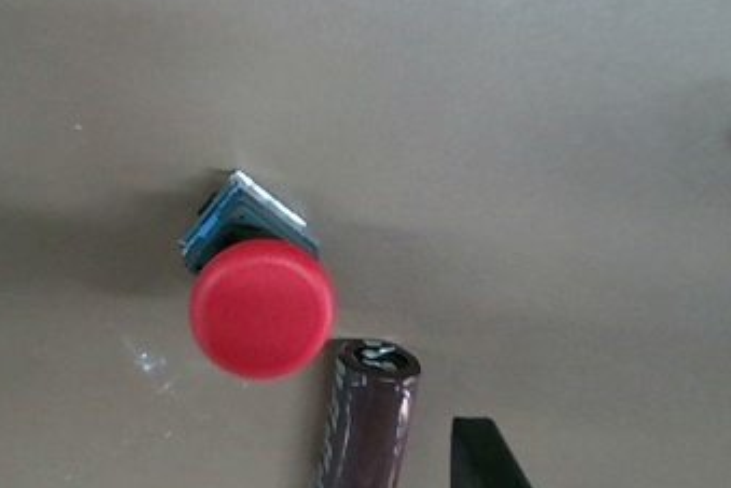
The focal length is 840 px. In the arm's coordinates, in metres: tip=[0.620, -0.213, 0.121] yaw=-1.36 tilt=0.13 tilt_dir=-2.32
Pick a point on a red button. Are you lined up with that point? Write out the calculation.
Red button: at (259, 309)
Spot straight below the gripper: (205, 328)
Offset right in the picture ≈ 0.014 m
Offset up in the picture ≈ 0.004 m
Picture right, in the arm's axes = (cos(yaw), sin(yaw)) = (cos(-1.36), sin(-1.36)) = (0.209, -0.978)
Picture up, in the arm's axes = (-sin(yaw), cos(yaw)) = (0.978, 0.209)
Move = offset right × picture right + offset up × picture up = 0.014 × (0.209, -0.978) + 0.004 × (0.978, 0.209) = (0.007, -0.013) m
Target = tip + move = (0.620, -0.213) + (0.007, -0.013) = (0.627, -0.226) m
Length of the move = √(0.007² + (-0.013)²) = 0.015 m
Lined up (within 0.02 m)? 0.015 < 0.02, so yes
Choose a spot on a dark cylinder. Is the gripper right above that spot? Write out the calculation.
Dark cylinder: at (365, 432)
Spot straight below the gripper: (205, 328)
Offset right in the picture ≈ 0.053 m
Offset up in the picture ≈ -0.064 m
Picture right, in the arm's axes = (cos(yaw), sin(yaw)) = (cos(-1.36), sin(-1.36)) = (0.209, -0.978)
Picture up, in the arm's axes = (-sin(yaw), cos(yaw)) = (0.978, 0.209)
Move = offset right × picture right + offset up × picture up = 0.053 × (0.209, -0.978) + (-0.064) × (0.978, 0.209) = (-0.052, -0.065) m
Target = tip + move = (0.620, -0.213) + (-0.052, -0.065) = (0.568, -0.278) m
Length of the move = √((-0.052)² + (-0.065)²) = 0.083 m
Lined up (within 0.02 m)? 0.083 ≥ 0.02, so no
